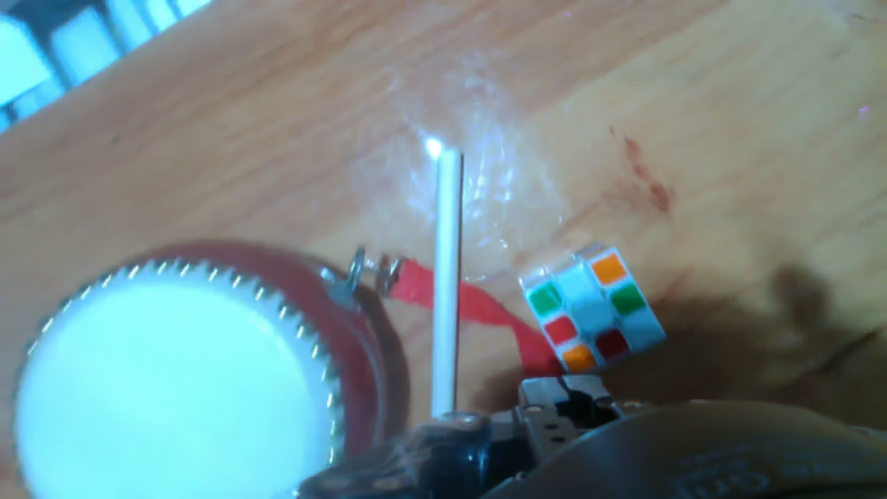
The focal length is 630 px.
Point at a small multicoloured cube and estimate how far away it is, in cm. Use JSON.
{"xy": [596, 318], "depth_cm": 33.1}
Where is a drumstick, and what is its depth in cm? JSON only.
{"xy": [445, 331], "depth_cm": 39.4}
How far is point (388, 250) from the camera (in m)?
0.396
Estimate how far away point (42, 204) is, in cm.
41.1
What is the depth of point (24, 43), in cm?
40.5
